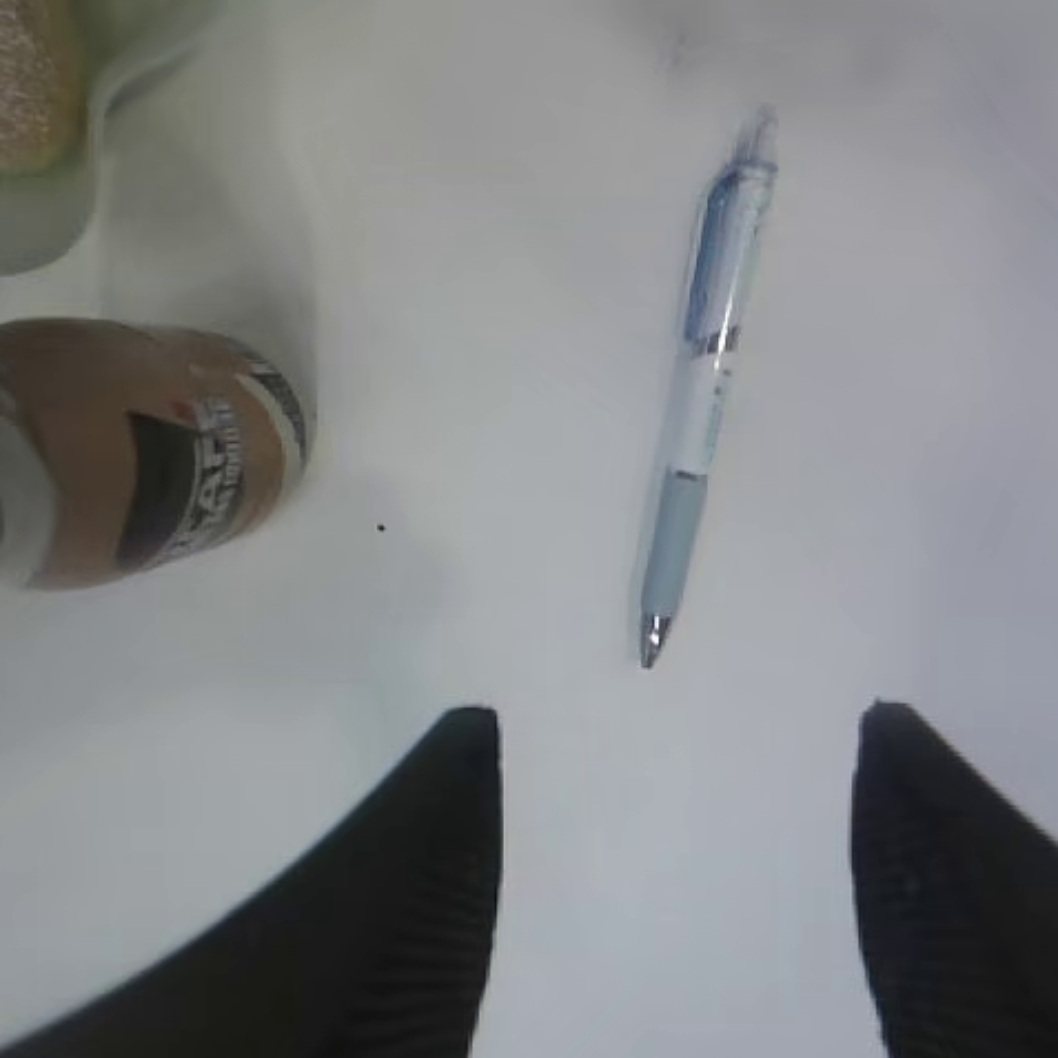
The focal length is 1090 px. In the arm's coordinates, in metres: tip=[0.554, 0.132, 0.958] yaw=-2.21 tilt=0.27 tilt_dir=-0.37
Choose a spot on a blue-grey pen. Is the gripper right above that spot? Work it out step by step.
Blue-grey pen: at (739, 198)
Spot straight below the gripper: (716, 544)
Offset right in the picture ≈ 0.005 m
Offset up in the picture ≈ 0.092 m
Picture right, in the arm's axes = (cos(yaw), sin(yaw)) = (cos(-2.21), sin(-2.21)) = (-0.597, -0.803)
Picture up, in the arm's axes = (-sin(yaw), cos(yaw)) = (0.803, -0.597)
Move = offset right × picture right + offset up × picture up = 0.005 × (-0.597, -0.803) + 0.092 × (0.803, -0.597) = (0.071, -0.059) m
Goal = tip + move = (0.554, 0.132) + (0.071, -0.059) = (0.625, 0.073) m
Length of the move = √(0.071² + (-0.059)²) = 0.092 m
Lined up (within 0.02 m)? 0.092 ≥ 0.02, so no
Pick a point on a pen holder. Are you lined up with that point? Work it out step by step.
Pen holder: at (12, 222)
Spot straight below the gripper: (716, 544)
Offset right in the picture ≈ -0.192 m
Offset up in the picture ≈ 0.086 m
Picture right, in the arm's axes = (cos(yaw), sin(yaw)) = (cos(-2.21), sin(-2.21)) = (-0.597, -0.803)
Picture up, in the arm's axes = (-sin(yaw), cos(yaw)) = (0.803, -0.597)
Move = offset right × picture right + offset up × picture up = -0.192 × (-0.597, -0.803) + 0.086 × (0.803, -0.597) = (0.184, 0.103) m
Goal = tip + move = (0.554, 0.132) + (0.184, 0.103) = (0.738, 0.235) m
Length of the move = √(0.184² + 0.103²) = 0.211 m
Lined up (within 0.02 m)? 0.211 ≥ 0.02, so no
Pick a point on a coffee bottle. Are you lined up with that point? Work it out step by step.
Coffee bottle: at (114, 449)
Spot straight below the gripper: (716, 544)
Offset right in the picture ≈ -0.114 m
Offset up in the picture ≈ 0.031 m
Picture right, in the arm's axes = (cos(yaw), sin(yaw)) = (cos(-2.21), sin(-2.21)) = (-0.597, -0.803)
Picture up, in the arm's axes = (-sin(yaw), cos(yaw)) = (0.803, -0.597)
Move = offset right × picture right + offset up × picture up = -0.114 × (-0.597, -0.803) + 0.031 × (0.803, -0.597) = (0.093, 0.073) m
Goal = tip + move = (0.554, 0.132) + (0.093, 0.073) = (0.647, 0.205) m
Length of the move = √(0.093² + 0.073²) = 0.118 m
Lined up (within 0.02 m)? 0.118 ≥ 0.02, so no
